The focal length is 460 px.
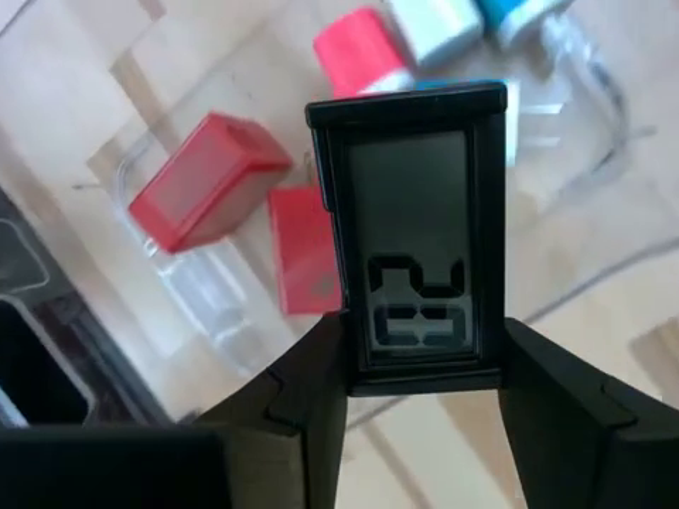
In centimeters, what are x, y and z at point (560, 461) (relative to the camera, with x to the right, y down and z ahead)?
(3.4, 3.2, 6.8)

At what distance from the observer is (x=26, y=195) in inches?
10.76

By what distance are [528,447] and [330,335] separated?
0.042 m

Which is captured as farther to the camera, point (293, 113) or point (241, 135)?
point (293, 113)

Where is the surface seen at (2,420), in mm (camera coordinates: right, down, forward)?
(-115, 57, 166)

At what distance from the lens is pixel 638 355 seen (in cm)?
19.7

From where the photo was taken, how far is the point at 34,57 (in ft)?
0.837

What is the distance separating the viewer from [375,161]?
91 millimetres

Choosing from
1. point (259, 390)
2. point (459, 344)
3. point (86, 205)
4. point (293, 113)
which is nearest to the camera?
point (259, 390)

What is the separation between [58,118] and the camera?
258mm

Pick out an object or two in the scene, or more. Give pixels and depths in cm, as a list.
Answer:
- pale display (413, 232): 9.4 cm

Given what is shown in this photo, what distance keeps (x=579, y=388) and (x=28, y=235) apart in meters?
0.295

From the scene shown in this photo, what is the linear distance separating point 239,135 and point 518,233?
12.8 centimetres

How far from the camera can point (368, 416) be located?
24.0 centimetres

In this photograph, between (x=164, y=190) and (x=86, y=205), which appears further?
(x=86, y=205)

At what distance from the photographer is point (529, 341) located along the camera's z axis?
3.41 inches

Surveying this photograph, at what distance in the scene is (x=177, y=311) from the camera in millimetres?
260

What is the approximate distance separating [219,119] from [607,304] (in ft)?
0.606
